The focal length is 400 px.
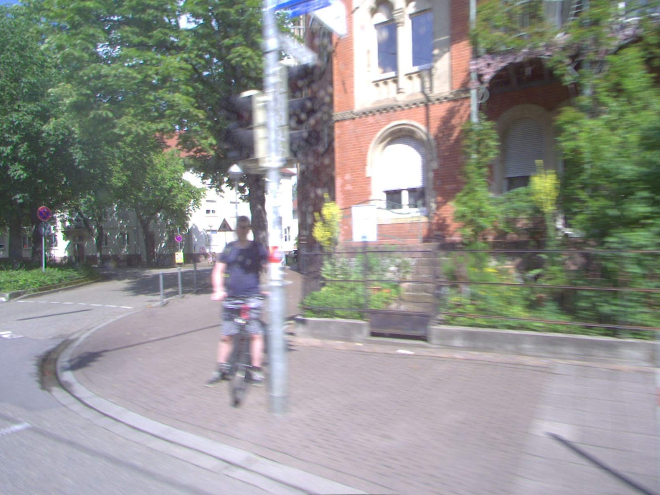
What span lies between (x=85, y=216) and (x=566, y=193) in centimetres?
4444

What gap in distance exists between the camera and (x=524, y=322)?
4.98m

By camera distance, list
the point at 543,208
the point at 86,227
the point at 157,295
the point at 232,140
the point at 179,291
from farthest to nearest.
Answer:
the point at 86,227, the point at 179,291, the point at 157,295, the point at 543,208, the point at 232,140

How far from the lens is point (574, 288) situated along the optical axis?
180 inches

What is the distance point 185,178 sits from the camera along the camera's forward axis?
4385cm

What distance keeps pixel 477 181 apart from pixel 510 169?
2.61m

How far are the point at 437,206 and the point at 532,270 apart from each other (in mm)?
3559

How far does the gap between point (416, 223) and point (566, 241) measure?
4.29 meters

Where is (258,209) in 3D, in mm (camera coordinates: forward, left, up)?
(15886, 2720, 1407)

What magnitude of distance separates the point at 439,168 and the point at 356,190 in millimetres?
2578

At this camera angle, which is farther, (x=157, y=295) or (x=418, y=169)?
(x=157, y=295)

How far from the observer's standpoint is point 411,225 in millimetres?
11499

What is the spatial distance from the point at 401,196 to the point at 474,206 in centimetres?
388

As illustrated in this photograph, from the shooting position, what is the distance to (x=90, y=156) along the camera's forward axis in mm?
20119

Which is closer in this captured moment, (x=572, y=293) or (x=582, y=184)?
(x=572, y=293)

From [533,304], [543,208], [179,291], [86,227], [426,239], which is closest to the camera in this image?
[533,304]

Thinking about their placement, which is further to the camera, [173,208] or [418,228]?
[173,208]

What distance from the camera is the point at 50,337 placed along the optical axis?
7848 mm

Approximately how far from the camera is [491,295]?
19.0 ft

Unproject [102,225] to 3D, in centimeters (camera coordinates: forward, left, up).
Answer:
(4416, 2378, 226)

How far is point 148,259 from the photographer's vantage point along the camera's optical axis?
4153cm

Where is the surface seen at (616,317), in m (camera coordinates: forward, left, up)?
(4.85, -3.59, -0.84)

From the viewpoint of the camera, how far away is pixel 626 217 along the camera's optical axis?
4.77m
